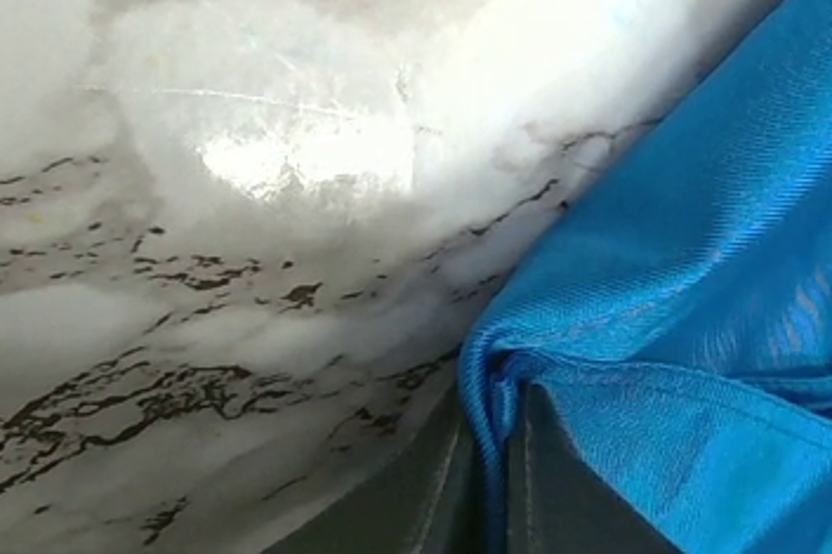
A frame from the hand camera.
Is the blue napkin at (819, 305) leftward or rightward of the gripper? right
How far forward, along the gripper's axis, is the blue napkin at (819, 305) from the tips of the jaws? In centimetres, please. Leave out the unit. 5.2
